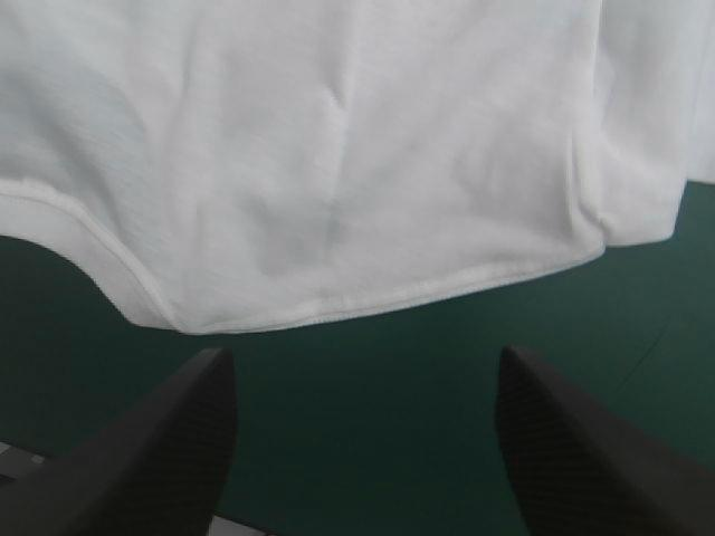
Operator: Tell me how the hand must move, in its own frame, to be at the T-shirt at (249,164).
Robot: To bring the fingertips to the T-shirt, the gripper must move 4.7 centimetres to the left, 2.1 centimetres up and 12.8 centimetres forward.
